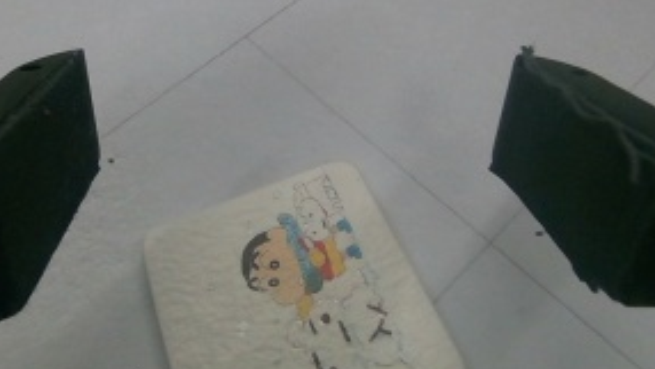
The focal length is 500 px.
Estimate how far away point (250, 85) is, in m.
0.152
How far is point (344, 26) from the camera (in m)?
0.161
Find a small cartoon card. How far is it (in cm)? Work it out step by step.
Position in the image: (298, 319)
Opposite edges: (163, 338), (416, 275)
Size in pixels = √((416 − 163)² + (338 − 275)²) = 261 px
Physical size ≈ 6.0 cm
Depth = focal length × physical size / size in pixels = 500 × 6.0 / 261 = 11.5 cm
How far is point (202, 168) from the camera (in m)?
0.139
